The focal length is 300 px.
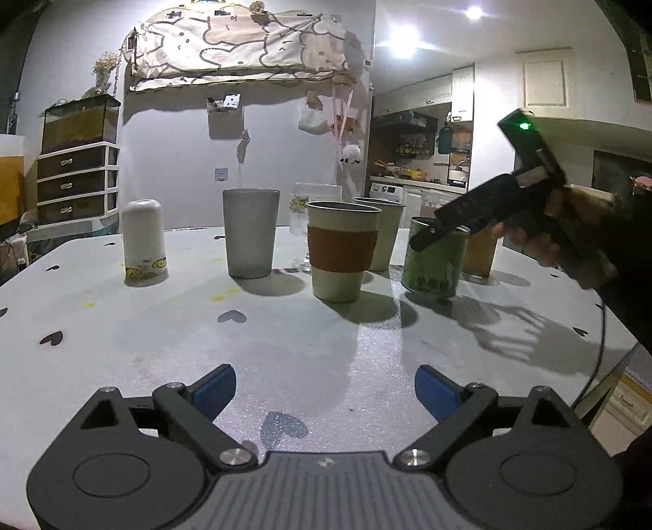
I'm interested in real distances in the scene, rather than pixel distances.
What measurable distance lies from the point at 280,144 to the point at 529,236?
1.210 meters

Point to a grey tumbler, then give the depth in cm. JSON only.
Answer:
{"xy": [250, 232], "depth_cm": 36.3}

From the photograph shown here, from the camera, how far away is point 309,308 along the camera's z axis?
321 millimetres

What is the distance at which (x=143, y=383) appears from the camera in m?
0.183

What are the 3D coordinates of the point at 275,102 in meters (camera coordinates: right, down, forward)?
(-0.213, -0.844, 1.113)

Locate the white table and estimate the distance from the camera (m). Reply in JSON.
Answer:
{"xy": [162, 347], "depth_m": 0.227}

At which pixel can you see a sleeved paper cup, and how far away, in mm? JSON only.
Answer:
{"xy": [341, 253], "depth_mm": 311}

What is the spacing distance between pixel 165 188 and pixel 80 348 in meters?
1.142

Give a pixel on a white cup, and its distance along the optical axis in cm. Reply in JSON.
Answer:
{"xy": [144, 242], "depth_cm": 35.2}

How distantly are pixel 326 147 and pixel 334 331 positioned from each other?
47.90 inches

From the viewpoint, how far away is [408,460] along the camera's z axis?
0.195ft

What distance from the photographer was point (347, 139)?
126.8 centimetres

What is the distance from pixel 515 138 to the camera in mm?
203

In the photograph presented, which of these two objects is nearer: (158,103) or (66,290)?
(66,290)

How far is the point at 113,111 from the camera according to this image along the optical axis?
821 millimetres

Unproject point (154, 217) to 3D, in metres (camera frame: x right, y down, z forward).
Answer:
(-0.229, -0.109, 0.353)

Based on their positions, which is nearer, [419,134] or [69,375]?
[69,375]

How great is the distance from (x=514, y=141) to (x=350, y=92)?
1.253 metres

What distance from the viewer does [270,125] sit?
3.777 feet

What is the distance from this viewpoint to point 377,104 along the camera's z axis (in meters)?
3.117

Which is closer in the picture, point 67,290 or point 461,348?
point 461,348
